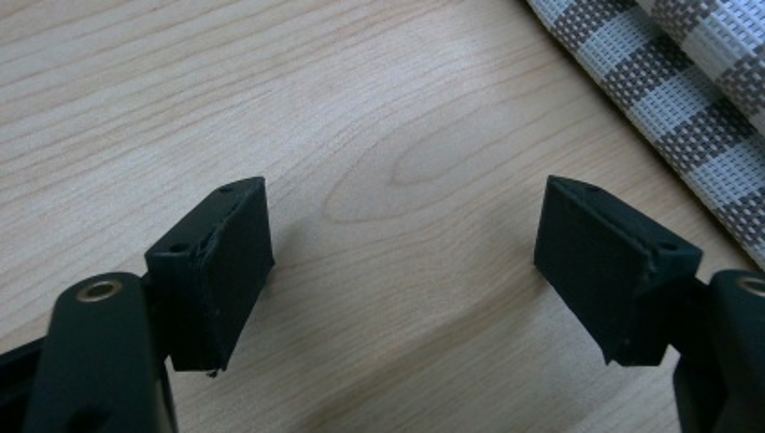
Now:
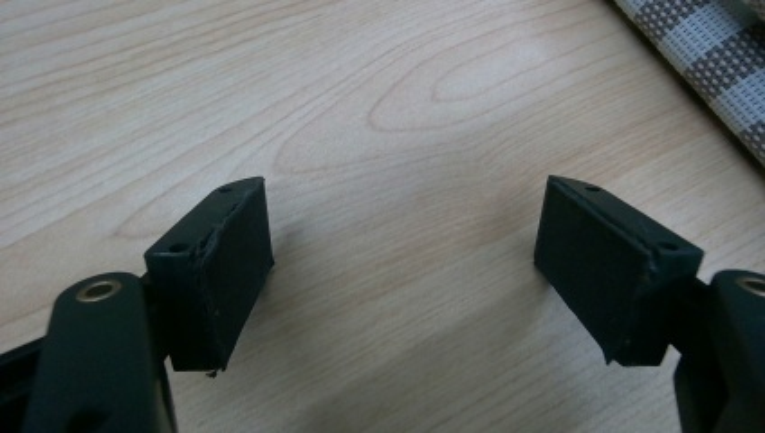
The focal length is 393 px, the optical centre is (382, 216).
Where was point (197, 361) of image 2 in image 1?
on the gripper
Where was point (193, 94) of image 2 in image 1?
[134, 190]
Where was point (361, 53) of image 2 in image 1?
[315, 132]
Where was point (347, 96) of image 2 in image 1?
[301, 184]
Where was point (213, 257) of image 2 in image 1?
on the gripper
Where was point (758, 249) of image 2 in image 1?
hidden
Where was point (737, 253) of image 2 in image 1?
hidden
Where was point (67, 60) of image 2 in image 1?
out of view
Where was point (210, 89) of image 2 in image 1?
[152, 183]
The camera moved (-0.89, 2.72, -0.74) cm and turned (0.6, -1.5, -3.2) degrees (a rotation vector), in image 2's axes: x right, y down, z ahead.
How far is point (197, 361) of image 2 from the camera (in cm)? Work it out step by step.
Match in image 1: it moves with the camera, so can't triangulate
Depth: about 6.9 cm
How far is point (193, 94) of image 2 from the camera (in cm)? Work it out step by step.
Match in image 1: (134, 190)
Lens distortion: small
Corrected for the turn = (134, 190) rotated by (-0.6, 1.5, 3.2) degrees = (150, 181)
Parallax in y = 181 - 94 = 87 px
Pixels from centre = 181 - 216 = -35 px
Depth = (focal length * move down - pixels from centre * move ahead) / parallax = (393 * 2.72 - (-35) * (-0.74)) / 87 = (1068.96 - 25.9) / 87 = 1043.06 / 87 = 12.0 cm
